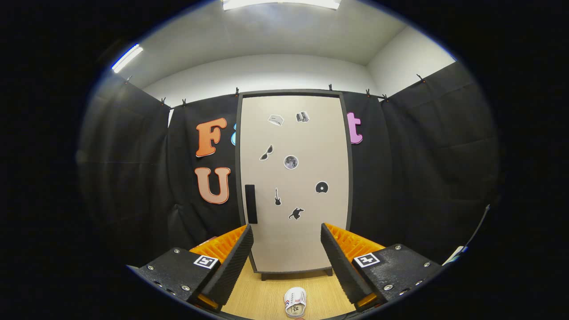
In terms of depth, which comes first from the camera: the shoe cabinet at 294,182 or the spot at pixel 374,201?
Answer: I'd say the shoe cabinet at 294,182.
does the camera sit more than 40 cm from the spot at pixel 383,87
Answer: yes
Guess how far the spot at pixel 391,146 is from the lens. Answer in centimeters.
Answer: 98.2 cm from the camera.
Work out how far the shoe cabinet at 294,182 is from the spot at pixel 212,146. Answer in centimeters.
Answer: ~77.2 cm
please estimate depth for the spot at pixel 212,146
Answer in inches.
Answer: That's 36.4 in.
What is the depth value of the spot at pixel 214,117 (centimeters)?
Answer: I'd estimate 93.2 cm.
